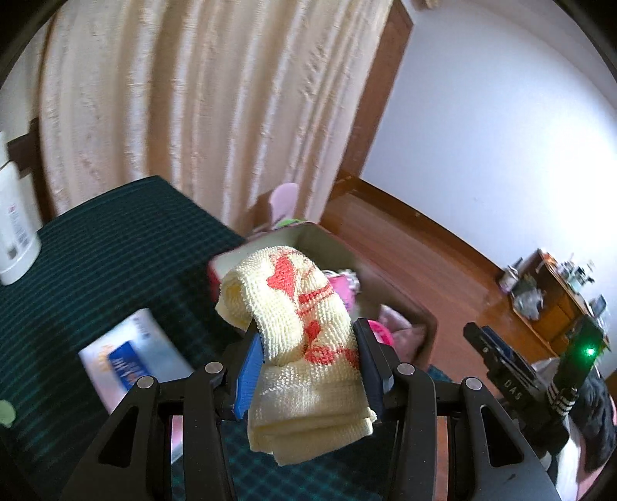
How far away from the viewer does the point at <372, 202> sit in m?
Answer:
2.472
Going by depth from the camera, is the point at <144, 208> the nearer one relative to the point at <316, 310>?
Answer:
no
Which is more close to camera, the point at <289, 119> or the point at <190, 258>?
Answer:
point at <190, 258>
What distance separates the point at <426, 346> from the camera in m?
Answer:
0.251
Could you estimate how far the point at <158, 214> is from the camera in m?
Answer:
0.365
